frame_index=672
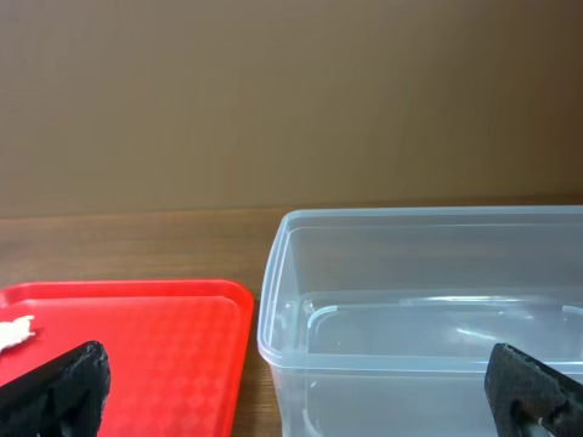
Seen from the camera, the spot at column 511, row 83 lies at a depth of 533 millimetres.
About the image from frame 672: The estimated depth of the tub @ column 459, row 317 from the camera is 370 millimetres.
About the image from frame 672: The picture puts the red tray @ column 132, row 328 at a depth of 378 millimetres.
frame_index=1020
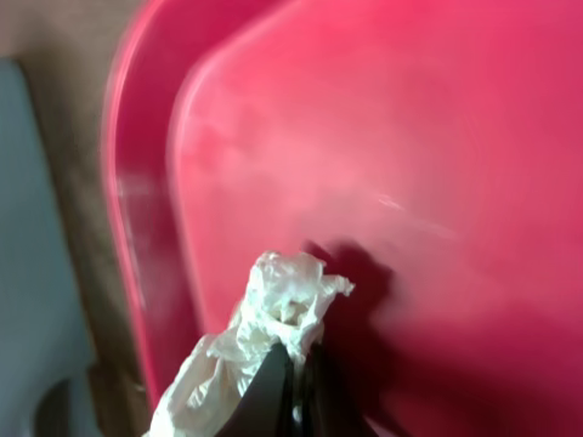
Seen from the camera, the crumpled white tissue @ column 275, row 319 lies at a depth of 82 millimetres.
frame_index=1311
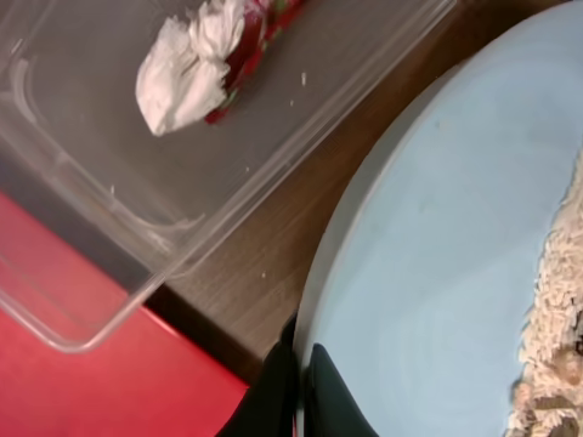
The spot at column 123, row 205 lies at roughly 271 millimetres from the camera.
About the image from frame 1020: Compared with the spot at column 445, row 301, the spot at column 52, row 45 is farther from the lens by 92 millimetres.
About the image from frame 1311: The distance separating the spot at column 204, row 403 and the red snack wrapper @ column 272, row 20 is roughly 271 millimetres.
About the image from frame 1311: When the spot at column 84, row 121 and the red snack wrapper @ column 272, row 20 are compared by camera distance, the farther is the spot at column 84, row 121.
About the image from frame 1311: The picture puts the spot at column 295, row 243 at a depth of 263 millimetres.
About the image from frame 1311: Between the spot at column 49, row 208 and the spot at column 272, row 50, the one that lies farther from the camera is the spot at column 49, row 208.
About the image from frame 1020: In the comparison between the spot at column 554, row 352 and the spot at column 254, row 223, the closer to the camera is the spot at column 554, row 352.
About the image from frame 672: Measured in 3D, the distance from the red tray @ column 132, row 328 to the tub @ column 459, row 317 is 311 millimetres.
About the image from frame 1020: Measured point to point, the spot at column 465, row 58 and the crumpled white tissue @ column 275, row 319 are 61 millimetres apart.
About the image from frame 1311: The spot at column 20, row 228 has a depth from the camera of 282 millimetres.
